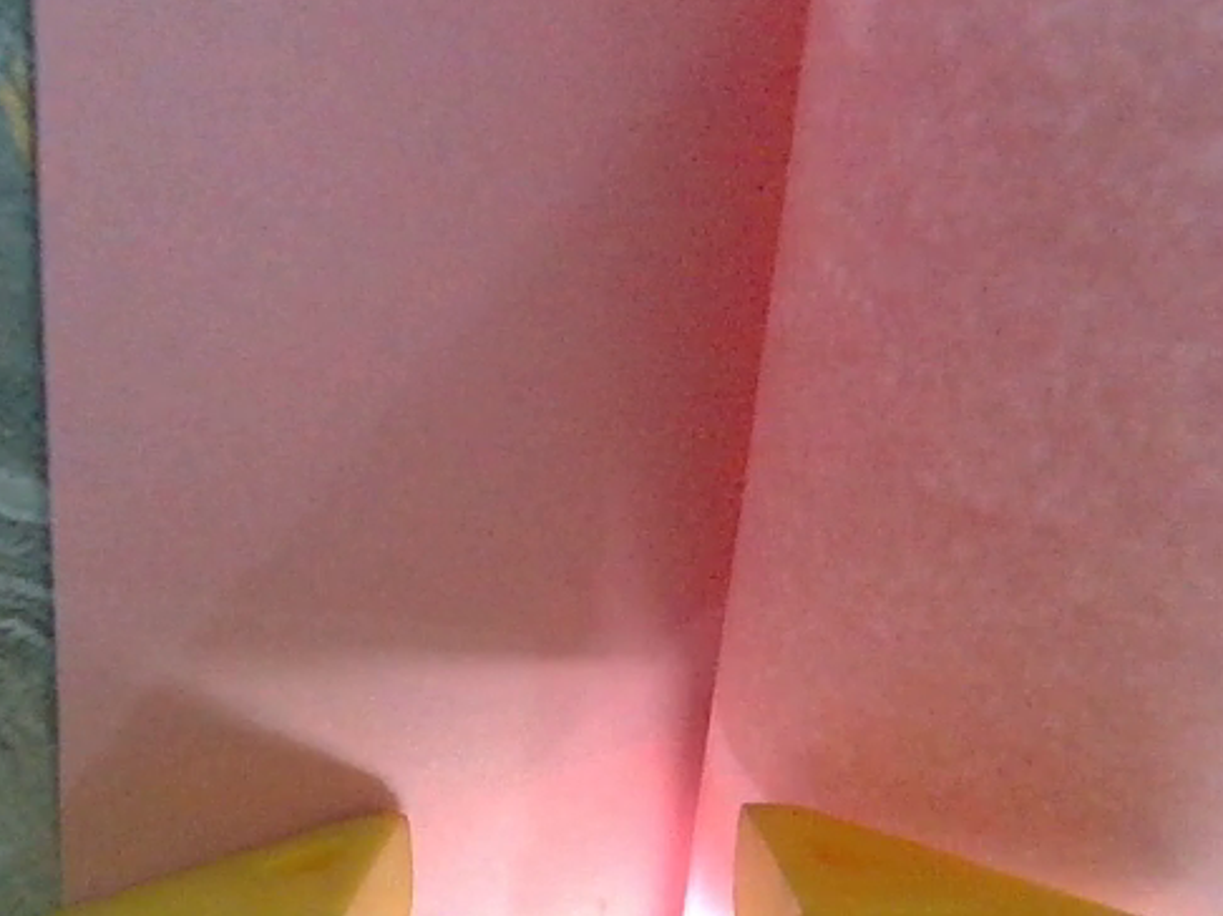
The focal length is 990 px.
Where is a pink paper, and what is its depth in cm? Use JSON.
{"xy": [413, 167], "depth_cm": 5.7}
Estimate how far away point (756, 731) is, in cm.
8.9
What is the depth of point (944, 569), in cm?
7.1
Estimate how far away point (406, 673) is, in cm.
7.6
